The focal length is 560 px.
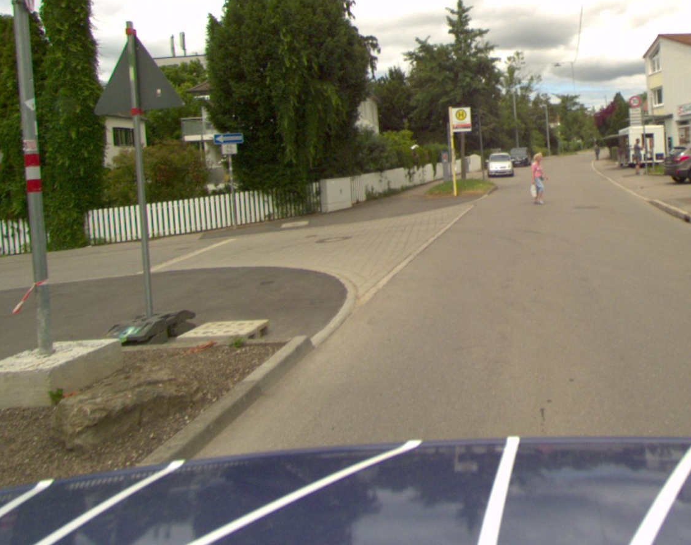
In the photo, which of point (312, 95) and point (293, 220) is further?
point (293, 220)

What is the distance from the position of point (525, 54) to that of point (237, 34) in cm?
6085

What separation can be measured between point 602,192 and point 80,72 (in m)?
17.8

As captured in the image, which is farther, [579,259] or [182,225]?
[182,225]

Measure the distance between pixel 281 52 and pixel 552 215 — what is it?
934 cm

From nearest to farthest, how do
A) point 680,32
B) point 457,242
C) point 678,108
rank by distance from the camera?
point 457,242, point 680,32, point 678,108

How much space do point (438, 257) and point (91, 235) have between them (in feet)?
41.8

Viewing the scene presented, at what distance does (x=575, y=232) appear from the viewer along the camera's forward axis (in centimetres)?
1154

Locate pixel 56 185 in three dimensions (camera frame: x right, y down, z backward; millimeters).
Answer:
(-7780, -2663, -18867)

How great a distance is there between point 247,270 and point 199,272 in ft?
3.69

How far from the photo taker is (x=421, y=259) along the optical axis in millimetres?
9781

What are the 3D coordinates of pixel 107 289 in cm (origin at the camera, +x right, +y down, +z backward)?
(-390, 16, -1176)

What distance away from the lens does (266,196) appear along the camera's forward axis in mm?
19561

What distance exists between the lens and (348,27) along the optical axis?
19069 millimetres

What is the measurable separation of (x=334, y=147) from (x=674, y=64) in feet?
97.7

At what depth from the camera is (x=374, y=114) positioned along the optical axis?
43853 mm

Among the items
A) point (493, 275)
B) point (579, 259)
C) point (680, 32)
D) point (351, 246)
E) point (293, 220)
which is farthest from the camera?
point (680, 32)

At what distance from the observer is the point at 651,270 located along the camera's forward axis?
7.48m

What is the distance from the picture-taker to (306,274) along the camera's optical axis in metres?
10.3

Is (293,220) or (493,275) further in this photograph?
(293,220)

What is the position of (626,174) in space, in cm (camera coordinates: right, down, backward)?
(1613, -530, -2942)

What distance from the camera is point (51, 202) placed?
1911 centimetres

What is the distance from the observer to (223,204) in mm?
19196
